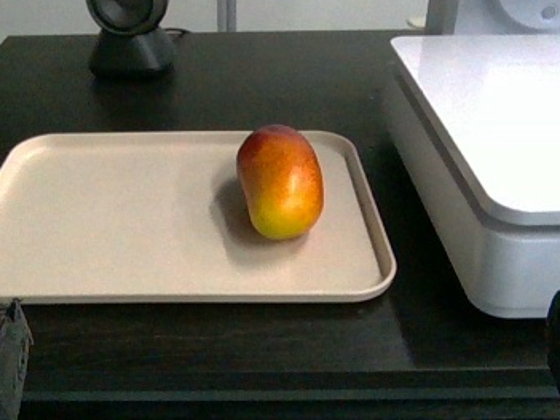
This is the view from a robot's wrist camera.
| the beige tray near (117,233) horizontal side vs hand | left |
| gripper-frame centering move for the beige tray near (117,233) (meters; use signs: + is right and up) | [-0.087, -0.211] |
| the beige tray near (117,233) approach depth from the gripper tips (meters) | 0.315 |
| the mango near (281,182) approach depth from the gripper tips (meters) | 0.304 |
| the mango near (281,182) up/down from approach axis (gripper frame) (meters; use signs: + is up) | -0.160 |
